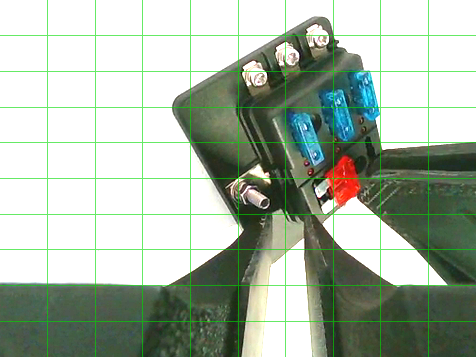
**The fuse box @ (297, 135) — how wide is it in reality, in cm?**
roughly 6.7 cm

